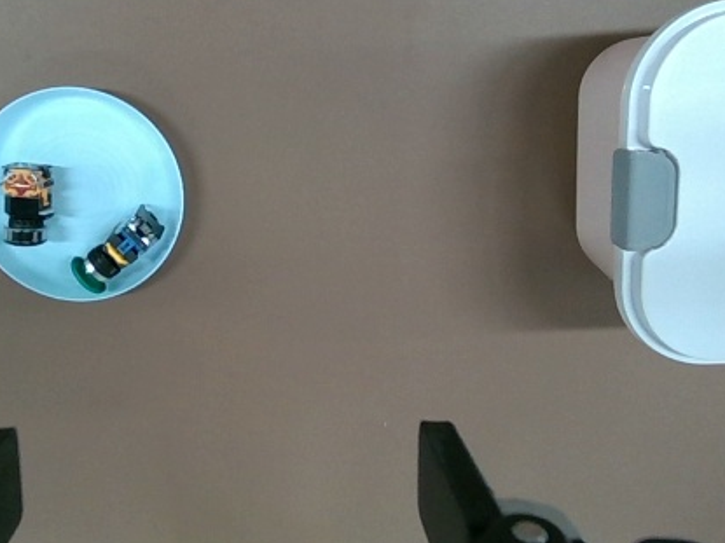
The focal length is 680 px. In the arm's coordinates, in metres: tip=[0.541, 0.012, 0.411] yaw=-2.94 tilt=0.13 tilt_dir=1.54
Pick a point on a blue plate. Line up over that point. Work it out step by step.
Blue plate: pixel (114, 163)
Where the gripper would land: (267, 153)
Gap right in the image ~ -0.131 m
Gap up in the image ~ -0.006 m
Image right, in the arm's axes = (cos(yaw), sin(yaw)) = (cos(-2.94), sin(-2.94)) = (-0.980, -0.200)
Image up, in the arm's axes = (-sin(yaw), cos(yaw)) = (0.200, -0.980)
Move = gap right * image right + gap up * image up = -0.131 * (-0.980, -0.200) + (-0.006) * (0.200, -0.980) = (0.127, 0.032) m
Goal = tip + move = (0.541, 0.012) + (0.127, 0.032) = (0.668, 0.044) m
Distance to move = sqrt(0.127**2 + 0.032**2) = 0.131 m
Lined up to begin with (within 0.02 m)? 0.131 >= 0.02, so no
